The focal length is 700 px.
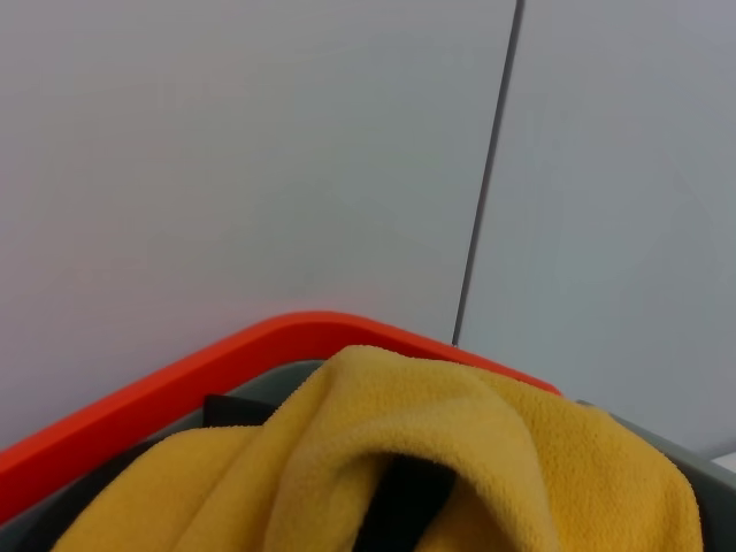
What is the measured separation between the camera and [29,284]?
0.990ft

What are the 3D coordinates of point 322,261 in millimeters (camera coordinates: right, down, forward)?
(-19, -9, 358)

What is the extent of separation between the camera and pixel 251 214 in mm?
329

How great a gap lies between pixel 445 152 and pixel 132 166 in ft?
0.499

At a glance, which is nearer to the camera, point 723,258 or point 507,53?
point 507,53

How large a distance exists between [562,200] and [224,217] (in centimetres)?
20.0

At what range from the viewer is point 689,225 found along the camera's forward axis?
458mm

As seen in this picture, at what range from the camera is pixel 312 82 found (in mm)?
309

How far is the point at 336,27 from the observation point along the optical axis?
30.1 cm

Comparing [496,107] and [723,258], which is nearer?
[496,107]

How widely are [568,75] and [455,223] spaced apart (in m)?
0.095

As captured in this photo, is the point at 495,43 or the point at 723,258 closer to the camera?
the point at 495,43

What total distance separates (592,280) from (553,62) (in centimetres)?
15.5

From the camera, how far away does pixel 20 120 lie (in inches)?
10.56

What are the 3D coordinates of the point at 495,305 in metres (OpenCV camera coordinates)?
(0.083, 0.016, 0.432)

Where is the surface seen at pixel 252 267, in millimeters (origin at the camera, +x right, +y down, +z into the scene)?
(-53, -6, 343)

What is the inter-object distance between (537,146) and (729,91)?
0.126 m

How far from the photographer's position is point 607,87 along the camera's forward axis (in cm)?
37.8

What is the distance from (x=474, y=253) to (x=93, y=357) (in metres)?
0.210

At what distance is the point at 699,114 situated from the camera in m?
0.410

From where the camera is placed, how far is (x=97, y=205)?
29.7 cm
